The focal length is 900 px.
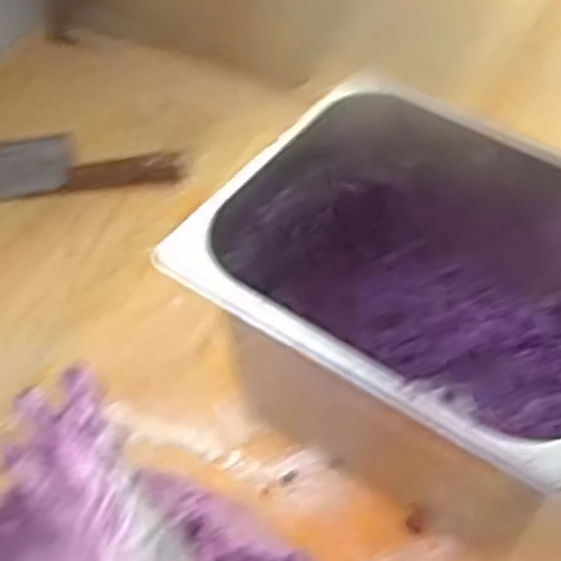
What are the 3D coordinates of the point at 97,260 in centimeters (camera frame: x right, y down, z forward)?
(-17.2, -1.8, 84.8)

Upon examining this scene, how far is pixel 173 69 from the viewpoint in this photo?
1039 mm

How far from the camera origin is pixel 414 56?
106.4 cm

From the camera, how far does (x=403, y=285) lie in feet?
2.512

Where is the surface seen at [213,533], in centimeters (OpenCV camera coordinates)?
(-5.0, 19.0, 66.9)

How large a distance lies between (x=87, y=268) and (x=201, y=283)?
10.60 inches

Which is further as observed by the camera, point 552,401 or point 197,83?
point 197,83

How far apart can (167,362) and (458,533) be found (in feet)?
0.883

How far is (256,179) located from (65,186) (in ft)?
1.001

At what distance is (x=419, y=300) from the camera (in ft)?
2.468

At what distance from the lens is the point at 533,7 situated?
3.549 ft

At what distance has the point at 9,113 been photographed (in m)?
0.991

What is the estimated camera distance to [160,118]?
3.174ft

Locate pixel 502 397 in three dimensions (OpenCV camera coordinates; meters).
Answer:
(0.182, 0.096, 0.728)

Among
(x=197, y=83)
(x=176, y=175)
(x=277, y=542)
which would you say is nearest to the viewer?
(x=277, y=542)

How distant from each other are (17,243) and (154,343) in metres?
0.204

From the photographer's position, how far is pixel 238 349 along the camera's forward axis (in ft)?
2.453

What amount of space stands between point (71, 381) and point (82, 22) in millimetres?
737

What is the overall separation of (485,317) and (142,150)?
1.301 feet

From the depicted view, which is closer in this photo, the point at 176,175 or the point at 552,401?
the point at 552,401

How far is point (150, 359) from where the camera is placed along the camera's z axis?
0.743 metres

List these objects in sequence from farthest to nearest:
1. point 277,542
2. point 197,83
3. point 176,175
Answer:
point 197,83
point 176,175
point 277,542
